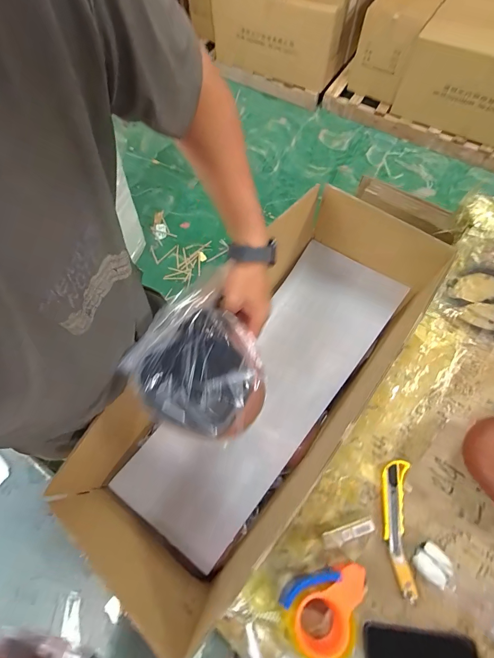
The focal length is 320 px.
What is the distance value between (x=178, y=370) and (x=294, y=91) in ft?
7.188

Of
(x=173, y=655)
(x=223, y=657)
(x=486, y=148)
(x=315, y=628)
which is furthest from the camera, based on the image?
(x=486, y=148)

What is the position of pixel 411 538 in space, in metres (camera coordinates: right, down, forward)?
(0.283, 0.365, 0.585)

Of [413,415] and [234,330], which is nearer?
[234,330]

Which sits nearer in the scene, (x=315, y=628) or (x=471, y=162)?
(x=315, y=628)

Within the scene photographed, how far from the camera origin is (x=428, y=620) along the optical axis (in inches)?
21.52

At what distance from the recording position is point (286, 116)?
1.996 meters

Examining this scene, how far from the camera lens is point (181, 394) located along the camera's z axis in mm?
429

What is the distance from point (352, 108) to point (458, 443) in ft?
6.727

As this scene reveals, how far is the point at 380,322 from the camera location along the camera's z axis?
0.784 metres

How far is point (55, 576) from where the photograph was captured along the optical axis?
64.3 cm

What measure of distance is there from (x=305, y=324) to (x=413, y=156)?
1.659 m

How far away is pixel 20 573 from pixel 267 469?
0.550m

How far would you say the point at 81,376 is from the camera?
1.379 ft

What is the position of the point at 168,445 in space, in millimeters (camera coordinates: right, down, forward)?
(-178, 258, 709)

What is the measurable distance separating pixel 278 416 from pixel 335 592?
0.326m

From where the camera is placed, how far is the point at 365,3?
1780 mm

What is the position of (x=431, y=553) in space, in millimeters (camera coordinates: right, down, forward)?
(296, 364, 547)

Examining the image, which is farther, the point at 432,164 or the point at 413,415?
the point at 432,164

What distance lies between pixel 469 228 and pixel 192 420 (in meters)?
0.800

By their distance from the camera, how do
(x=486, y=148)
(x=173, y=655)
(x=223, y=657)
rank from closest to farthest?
1. (x=173, y=655)
2. (x=223, y=657)
3. (x=486, y=148)

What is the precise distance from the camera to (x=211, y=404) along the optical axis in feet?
1.349

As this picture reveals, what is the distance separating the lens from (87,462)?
22.28 inches
